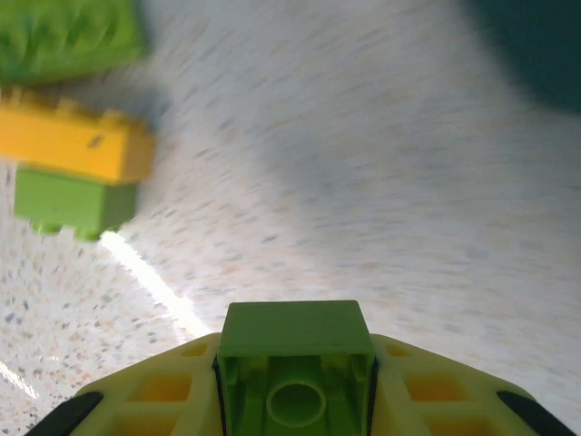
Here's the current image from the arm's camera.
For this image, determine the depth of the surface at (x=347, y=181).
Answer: About 15.8 centimeters
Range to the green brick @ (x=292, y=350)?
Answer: About 7.4 centimeters
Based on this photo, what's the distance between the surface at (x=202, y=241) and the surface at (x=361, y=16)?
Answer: About 11.8 centimeters
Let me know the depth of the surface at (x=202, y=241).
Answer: About 16.2 centimeters
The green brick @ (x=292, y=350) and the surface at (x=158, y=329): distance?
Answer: About 11.6 centimeters
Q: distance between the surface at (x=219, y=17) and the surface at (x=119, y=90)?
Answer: About 5.2 centimeters
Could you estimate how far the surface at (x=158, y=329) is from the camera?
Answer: About 16.9 centimeters
